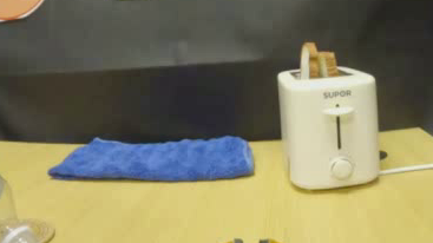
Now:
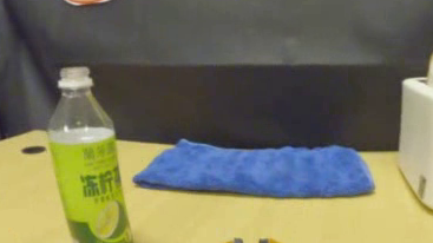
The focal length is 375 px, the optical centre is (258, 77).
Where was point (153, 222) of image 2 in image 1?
[62, 208]
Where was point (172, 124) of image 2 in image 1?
[85, 125]
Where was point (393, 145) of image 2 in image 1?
[277, 133]
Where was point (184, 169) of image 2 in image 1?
[91, 161]
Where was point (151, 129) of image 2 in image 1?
[67, 130]
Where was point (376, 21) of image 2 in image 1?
[254, 22]
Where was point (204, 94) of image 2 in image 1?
[111, 97]
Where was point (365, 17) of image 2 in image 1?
[243, 18]
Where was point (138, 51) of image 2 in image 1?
[53, 61]
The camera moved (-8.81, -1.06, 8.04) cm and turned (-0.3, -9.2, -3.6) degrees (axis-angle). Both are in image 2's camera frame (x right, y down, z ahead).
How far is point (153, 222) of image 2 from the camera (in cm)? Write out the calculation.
Match in image 1: (62, 208)
Lens distortion: too large to triangulate
Depth ≈ 40.5 cm
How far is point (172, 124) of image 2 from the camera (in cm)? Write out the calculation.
Match in image 1: (85, 125)
Lens distortion: too large to triangulate
Depth ≈ 74.9 cm
